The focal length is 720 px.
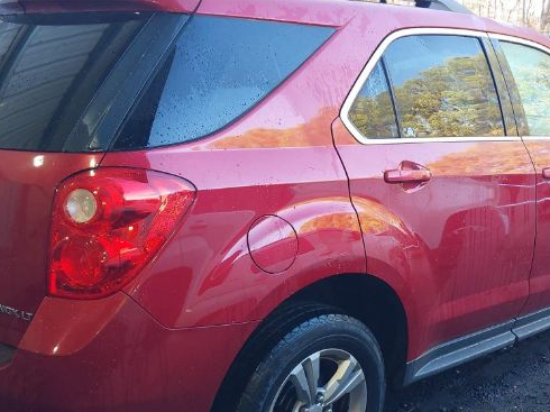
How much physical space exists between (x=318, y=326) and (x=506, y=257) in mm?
1122

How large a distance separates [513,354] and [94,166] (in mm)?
2886

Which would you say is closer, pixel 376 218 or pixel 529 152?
pixel 376 218

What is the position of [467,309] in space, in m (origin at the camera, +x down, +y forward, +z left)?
(0.44, 3.00, -0.81)

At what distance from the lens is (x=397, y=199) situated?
260cm

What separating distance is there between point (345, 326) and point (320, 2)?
1149 millimetres

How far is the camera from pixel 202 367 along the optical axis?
6.91 ft

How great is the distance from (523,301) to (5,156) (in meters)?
2.33

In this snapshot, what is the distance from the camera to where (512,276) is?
3.16 meters

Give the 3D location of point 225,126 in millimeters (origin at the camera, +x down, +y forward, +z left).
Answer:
(-240, 2217, 150)

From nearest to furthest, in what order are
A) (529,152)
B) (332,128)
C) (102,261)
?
(102,261)
(332,128)
(529,152)

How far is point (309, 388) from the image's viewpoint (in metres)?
2.43

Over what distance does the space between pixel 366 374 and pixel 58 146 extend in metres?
1.35

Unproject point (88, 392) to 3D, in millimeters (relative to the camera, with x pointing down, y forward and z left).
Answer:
(511, 1967, 511)

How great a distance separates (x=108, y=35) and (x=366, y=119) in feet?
3.04

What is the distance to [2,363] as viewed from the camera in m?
2.07

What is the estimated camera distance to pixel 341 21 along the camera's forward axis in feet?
8.62

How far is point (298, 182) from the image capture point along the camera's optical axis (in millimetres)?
2310

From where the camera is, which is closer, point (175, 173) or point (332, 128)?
point (175, 173)

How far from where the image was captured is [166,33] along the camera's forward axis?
220 cm

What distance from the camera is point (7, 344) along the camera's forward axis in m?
2.12

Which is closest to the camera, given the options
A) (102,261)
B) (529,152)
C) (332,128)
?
(102,261)

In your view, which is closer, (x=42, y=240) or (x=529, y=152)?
(x=42, y=240)
